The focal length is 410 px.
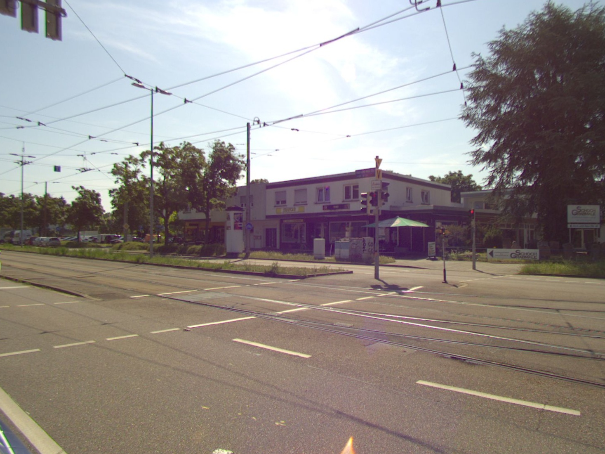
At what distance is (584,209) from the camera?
27.8 m

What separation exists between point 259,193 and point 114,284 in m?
30.1

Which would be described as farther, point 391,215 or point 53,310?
point 391,215

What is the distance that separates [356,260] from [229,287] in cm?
1534

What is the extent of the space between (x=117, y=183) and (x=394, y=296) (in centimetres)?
4006

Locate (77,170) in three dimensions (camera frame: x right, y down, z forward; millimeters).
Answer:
(-13456, -3314, 25495)

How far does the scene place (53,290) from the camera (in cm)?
1260

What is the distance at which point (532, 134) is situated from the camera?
28.0 meters

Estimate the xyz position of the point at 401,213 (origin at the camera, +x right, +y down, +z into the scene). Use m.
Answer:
(8.35, -1.13, 33.97)

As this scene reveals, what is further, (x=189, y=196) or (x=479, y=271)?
(x=189, y=196)

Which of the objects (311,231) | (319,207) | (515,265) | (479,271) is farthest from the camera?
(311,231)

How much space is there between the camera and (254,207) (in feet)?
146

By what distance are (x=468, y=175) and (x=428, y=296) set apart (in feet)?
169

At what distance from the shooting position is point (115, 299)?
1075 cm

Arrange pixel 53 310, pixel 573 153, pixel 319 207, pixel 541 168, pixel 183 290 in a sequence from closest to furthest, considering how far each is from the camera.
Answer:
pixel 53 310, pixel 183 290, pixel 573 153, pixel 541 168, pixel 319 207

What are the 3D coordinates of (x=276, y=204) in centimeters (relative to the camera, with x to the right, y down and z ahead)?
(-262, -229, 4239)

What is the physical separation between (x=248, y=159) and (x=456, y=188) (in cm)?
3617

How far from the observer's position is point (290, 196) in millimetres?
40583

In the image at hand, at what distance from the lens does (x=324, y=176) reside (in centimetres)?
3737

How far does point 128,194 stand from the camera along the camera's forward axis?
44269 millimetres

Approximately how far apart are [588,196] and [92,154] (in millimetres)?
31861

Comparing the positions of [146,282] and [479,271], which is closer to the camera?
[146,282]

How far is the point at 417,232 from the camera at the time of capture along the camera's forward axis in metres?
34.1
